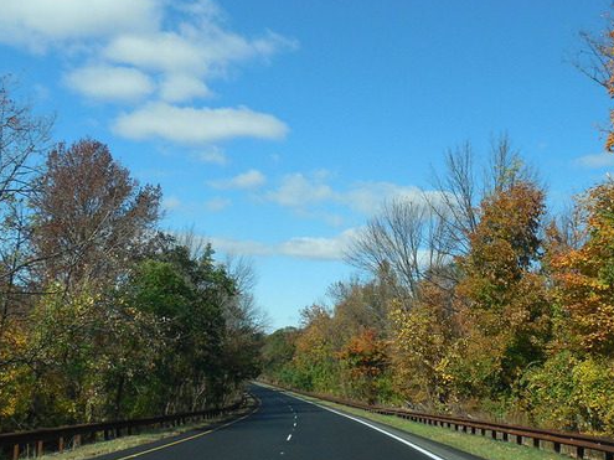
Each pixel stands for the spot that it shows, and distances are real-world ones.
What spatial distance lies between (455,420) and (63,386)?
58.5ft

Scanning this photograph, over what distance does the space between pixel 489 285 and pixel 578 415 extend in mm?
11041

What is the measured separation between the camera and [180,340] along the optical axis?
45929 mm

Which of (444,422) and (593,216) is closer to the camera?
(593,216)

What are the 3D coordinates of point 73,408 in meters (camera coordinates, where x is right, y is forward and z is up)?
(-10.87, 34.83, -8.34)

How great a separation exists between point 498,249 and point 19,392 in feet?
81.0

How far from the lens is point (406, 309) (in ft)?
192

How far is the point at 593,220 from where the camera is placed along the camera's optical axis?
19972 mm

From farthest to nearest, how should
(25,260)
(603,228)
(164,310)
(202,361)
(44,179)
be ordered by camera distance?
(202,361), (164,310), (25,260), (44,179), (603,228)

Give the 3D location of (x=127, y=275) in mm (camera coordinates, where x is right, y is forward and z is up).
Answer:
(-9773, 40238, -2486)

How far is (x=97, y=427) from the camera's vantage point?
89.4 feet

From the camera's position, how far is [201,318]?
1935 inches

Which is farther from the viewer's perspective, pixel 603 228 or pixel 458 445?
pixel 458 445

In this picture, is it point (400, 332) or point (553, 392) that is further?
point (400, 332)

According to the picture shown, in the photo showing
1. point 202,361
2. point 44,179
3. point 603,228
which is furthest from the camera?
point 202,361

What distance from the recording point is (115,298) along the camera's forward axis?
102 feet

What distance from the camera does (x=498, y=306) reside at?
128 feet

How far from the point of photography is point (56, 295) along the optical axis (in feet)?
93.8

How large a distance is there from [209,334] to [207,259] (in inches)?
212

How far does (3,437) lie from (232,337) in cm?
4745

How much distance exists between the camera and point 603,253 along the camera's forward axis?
19.0m

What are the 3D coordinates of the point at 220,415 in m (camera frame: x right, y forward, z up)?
(-6.37, 54.44, -13.72)

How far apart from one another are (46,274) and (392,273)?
107ft
